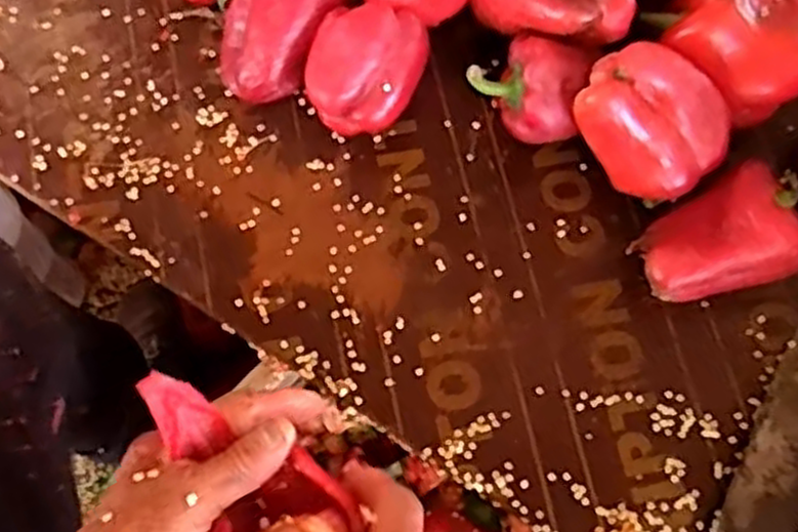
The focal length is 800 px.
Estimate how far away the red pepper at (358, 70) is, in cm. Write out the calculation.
Edges: (369, 2), (369, 136)
True size ≈ 8.0 cm
Apparent size = 136 - 2 = 134 px
Depth = focal length · true size / apparent size = 800 · 8.0 / 134 = 47.8 cm
